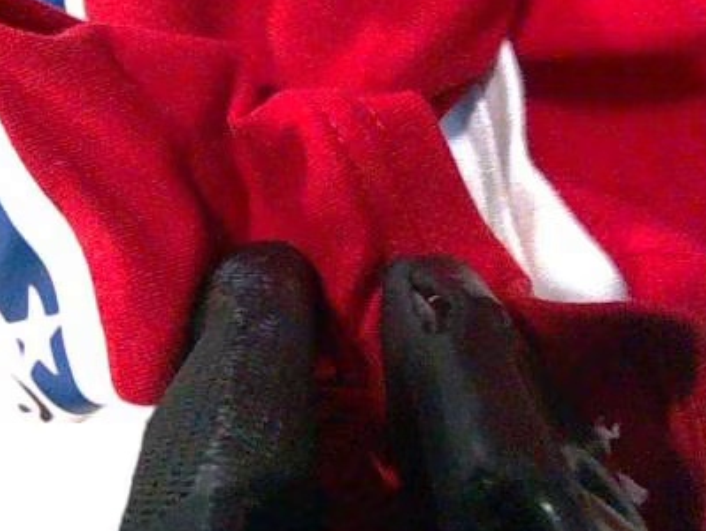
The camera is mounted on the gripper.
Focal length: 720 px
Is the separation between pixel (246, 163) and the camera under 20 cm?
Yes.

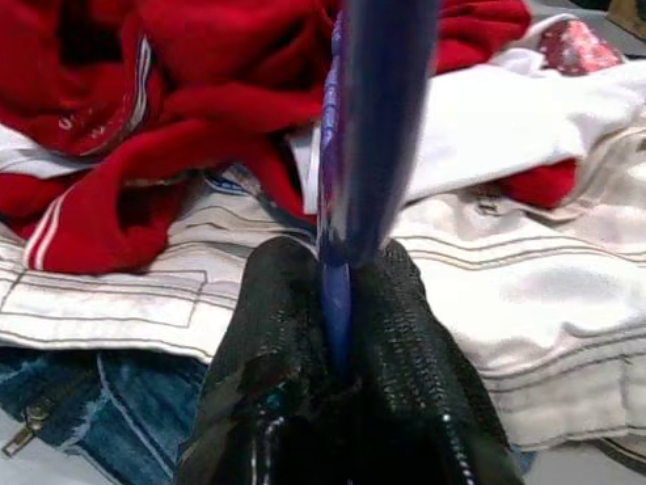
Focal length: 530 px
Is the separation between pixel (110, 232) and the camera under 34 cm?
Yes.

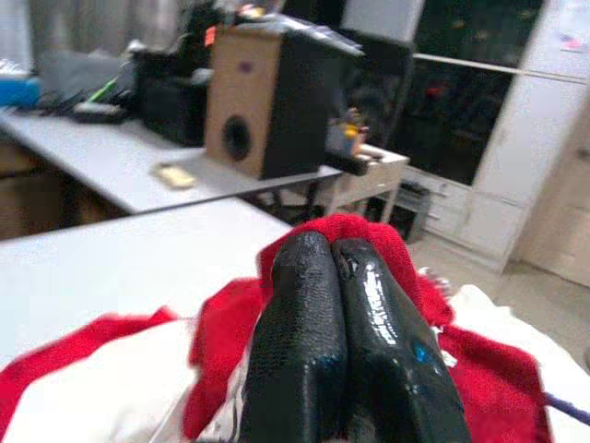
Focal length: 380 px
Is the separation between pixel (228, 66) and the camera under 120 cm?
Yes.

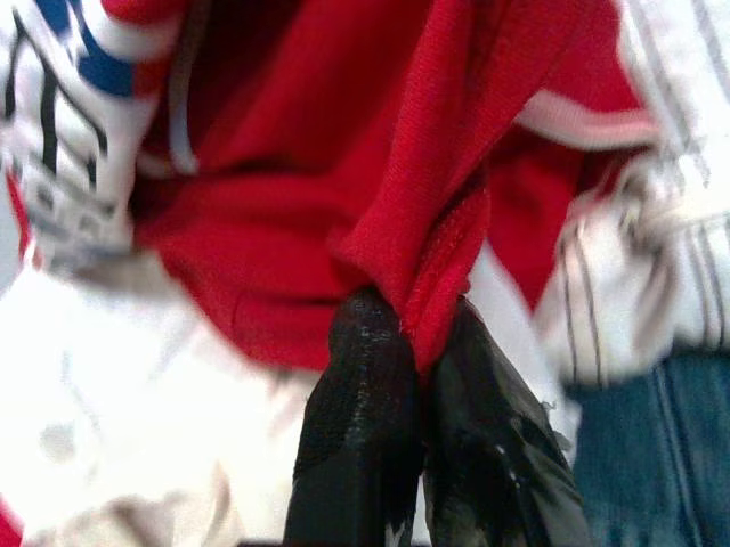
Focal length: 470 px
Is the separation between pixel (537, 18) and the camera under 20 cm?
Yes.

